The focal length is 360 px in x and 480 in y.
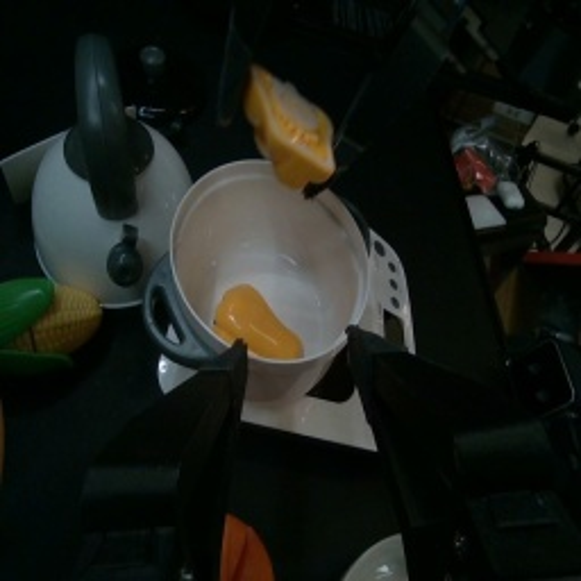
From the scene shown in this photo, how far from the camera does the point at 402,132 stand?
460mm

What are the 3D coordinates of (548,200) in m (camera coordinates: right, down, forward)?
(1.069, -0.289, 1.468)

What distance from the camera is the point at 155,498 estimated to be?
6.9 centimetres

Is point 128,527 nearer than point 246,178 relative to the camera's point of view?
Yes

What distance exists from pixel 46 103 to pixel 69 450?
0.277 meters

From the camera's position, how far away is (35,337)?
0.211m

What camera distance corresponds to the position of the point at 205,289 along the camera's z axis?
0.233 metres

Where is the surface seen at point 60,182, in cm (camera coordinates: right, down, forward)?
(-15.1, -5.4, 23.0)

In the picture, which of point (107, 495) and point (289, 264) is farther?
point (289, 264)

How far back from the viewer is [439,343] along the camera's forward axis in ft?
1.051

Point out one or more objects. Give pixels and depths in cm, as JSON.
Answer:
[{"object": "open white pot", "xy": [341, 230], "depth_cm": 23.8}]

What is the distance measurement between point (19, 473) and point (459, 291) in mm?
370

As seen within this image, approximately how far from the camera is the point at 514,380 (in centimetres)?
31.1

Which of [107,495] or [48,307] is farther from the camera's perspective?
[48,307]

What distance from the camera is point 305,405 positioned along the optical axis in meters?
0.226

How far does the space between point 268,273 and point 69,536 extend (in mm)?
170

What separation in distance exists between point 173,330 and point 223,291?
61mm

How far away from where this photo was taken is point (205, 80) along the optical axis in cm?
42.3
